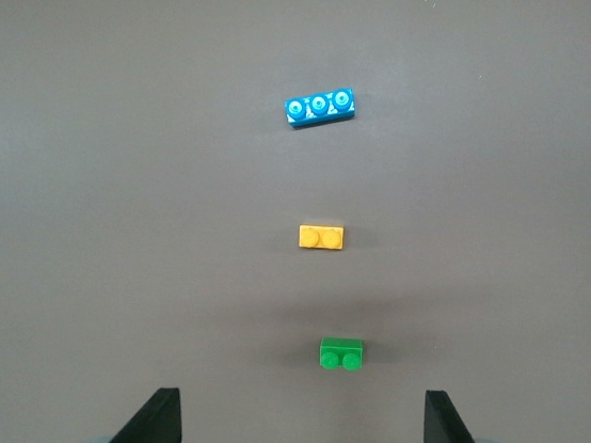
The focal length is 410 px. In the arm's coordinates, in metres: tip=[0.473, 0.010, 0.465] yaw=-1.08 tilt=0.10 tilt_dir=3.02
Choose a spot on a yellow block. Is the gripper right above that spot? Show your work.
Yellow block: pixel (321, 237)
Where the gripper would land: (340, 235)
Error right in the picture ≈ -0.027 m
Error up in the picture ≈ -0.002 m
Picture right, in the arm's axes = (cos(yaw), sin(yaw)) = (cos(-1.08), sin(-1.08)) = (0.471, -0.882)
Picture up, in the arm's axes = (-sin(yaw), cos(yaw)) = (0.882, 0.471)
Move = error right × picture right + error up × picture up = -0.027 × (0.471, -0.882) + (-0.002) × (0.882, 0.471) = (-0.014, 0.023) m
New position = tip + move = (0.473, 0.010) + (-0.014, 0.023) = (0.459, 0.033) m
Length of the move = √((-0.014)² + 0.023²) = 0.027 m
Lined up (within 0.02 m)? 0.027 ≥ 0.02, so no
